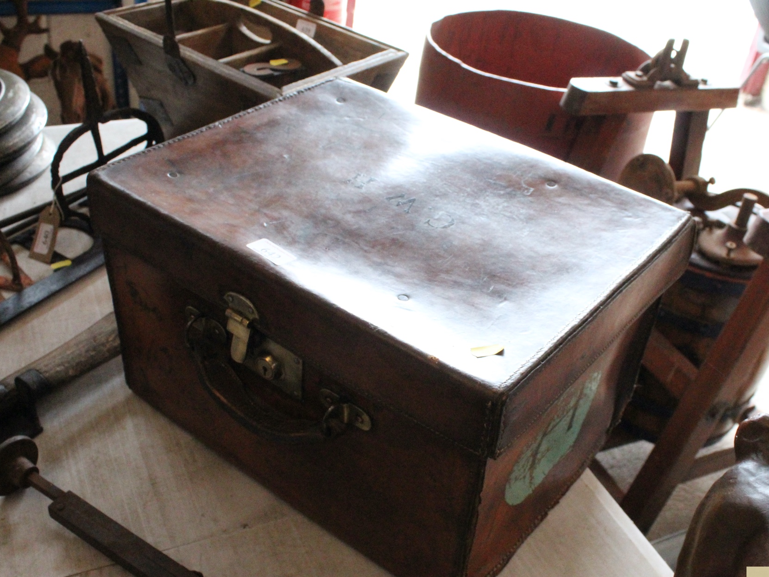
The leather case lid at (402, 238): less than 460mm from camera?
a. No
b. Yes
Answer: a
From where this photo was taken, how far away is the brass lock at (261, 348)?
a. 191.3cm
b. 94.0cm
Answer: b
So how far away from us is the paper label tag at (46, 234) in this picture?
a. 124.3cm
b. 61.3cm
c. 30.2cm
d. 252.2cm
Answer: a
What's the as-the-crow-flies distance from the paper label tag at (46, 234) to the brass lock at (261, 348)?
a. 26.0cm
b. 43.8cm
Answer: b
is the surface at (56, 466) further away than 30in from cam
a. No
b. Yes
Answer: b
